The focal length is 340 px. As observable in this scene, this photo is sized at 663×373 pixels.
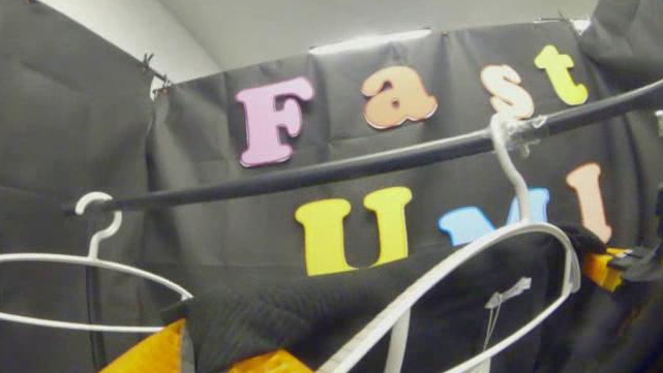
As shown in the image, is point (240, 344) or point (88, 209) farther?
point (88, 209)

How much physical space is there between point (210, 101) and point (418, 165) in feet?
3.525

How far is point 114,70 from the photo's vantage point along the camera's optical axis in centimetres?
96.1

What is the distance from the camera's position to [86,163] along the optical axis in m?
0.755

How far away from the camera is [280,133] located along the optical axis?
1082mm

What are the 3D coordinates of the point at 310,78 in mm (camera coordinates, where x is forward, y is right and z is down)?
(1146, -57, -440)

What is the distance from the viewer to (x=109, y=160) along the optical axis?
0.850 metres

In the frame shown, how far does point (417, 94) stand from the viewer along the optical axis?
3.395ft

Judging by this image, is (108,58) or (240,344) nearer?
(240,344)

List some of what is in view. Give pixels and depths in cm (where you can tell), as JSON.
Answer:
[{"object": "rail", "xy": [367, 165], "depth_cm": 26.5}, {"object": "spare hanger", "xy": [47, 279]}]

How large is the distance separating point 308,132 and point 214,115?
36.4cm

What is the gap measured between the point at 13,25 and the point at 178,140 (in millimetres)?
755

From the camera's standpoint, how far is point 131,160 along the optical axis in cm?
95.5

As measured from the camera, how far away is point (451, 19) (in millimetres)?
2284

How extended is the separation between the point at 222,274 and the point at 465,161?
788mm

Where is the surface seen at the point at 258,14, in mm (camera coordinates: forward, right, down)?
(2213, -471, -1506)

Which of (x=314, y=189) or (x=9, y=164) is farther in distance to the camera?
(x=314, y=189)

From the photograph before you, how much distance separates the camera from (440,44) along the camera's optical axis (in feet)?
3.504
